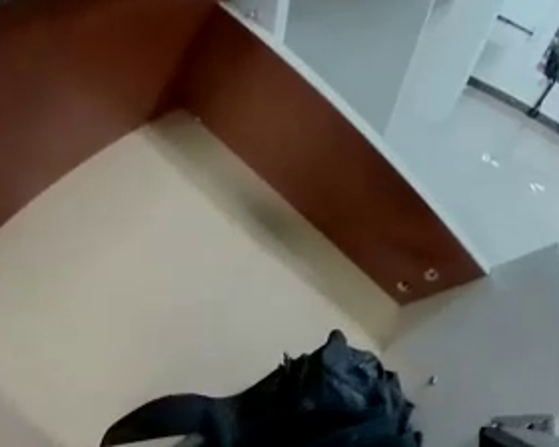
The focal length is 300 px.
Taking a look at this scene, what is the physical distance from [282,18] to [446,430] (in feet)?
0.864

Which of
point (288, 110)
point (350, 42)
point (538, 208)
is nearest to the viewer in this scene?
point (288, 110)

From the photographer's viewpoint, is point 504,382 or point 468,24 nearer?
point 504,382

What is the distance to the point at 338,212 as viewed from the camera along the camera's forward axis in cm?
21.5

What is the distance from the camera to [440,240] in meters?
0.181

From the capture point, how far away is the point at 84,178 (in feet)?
0.660

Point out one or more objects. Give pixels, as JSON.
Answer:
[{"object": "open drawer", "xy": [62, 304]}, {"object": "black umbrella", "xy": [344, 384]}]

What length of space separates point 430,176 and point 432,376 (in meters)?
1.244

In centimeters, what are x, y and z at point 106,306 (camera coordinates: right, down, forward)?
(-10.1, 4.3, 16.6)

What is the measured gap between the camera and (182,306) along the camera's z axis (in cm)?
18.0

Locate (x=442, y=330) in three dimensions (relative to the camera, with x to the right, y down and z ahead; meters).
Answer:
(0.108, 0.070, 0.173)

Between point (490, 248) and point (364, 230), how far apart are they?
39.47 inches

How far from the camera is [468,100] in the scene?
205.6 cm

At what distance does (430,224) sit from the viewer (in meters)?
0.180

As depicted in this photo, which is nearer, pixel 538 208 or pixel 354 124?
pixel 354 124

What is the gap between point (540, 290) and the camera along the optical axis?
132 mm

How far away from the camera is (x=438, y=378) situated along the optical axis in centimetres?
14.6

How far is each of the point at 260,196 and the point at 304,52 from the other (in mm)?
616
